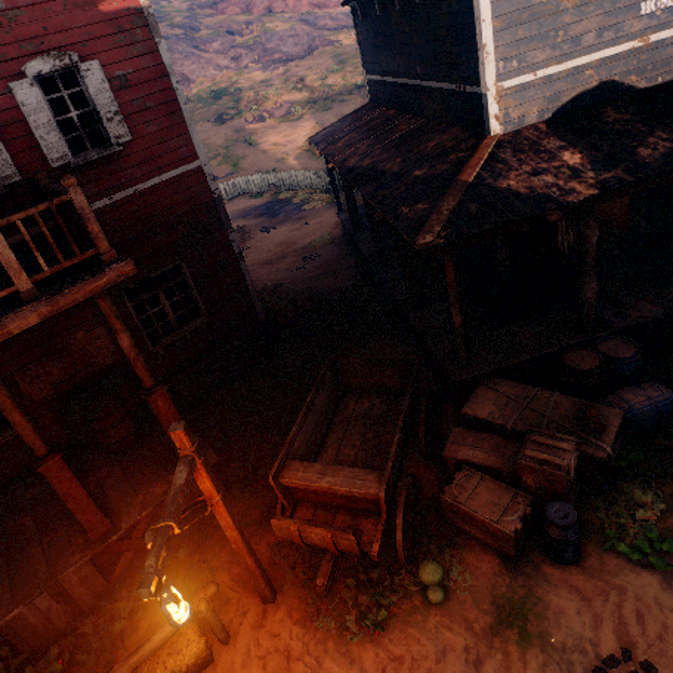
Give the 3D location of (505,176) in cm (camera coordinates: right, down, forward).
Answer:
(257, -250, 730)

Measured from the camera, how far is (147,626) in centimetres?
712

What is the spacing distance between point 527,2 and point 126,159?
727cm

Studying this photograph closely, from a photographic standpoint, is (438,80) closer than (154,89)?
No

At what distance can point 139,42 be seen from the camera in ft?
25.7

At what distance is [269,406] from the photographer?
10375 millimetres

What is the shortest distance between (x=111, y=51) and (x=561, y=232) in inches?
317

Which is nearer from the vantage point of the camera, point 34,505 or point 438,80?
point 34,505

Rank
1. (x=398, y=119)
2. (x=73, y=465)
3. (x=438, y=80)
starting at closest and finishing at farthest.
1. (x=73, y=465)
2. (x=438, y=80)
3. (x=398, y=119)

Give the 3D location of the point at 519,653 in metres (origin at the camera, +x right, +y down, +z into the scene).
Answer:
(2.06, 3.58, 5.95)

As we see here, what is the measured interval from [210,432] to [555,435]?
20.6 feet

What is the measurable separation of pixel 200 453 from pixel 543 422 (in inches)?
196

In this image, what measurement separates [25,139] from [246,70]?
39068 mm

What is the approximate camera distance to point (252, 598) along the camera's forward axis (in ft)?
23.4

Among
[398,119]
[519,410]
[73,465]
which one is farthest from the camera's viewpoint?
[398,119]

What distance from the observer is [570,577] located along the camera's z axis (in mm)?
6478

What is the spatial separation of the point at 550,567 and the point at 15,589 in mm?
7419

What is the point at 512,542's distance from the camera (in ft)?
21.3

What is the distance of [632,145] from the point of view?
23.6 ft

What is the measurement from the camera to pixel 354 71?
35.6 m

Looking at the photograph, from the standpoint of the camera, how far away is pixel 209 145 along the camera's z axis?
30.2 metres

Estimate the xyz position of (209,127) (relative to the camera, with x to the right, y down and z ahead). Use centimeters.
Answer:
(-936, -1530, 3269)

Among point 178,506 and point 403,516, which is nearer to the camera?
point 178,506
